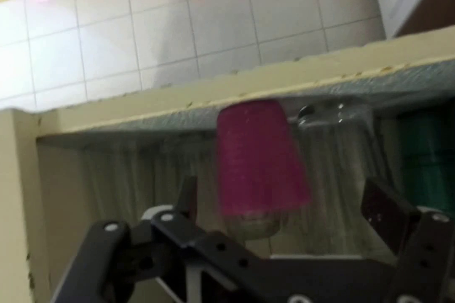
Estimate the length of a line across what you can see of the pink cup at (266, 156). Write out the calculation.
Physical size ≈ 6.7 cm
Endpoints: (217, 161), (299, 154)
Apparent size = √((299 - 217)² + (161 - 154)²) = 82 px
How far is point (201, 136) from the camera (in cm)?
34.0
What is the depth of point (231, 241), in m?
0.09
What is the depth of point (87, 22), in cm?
57.7
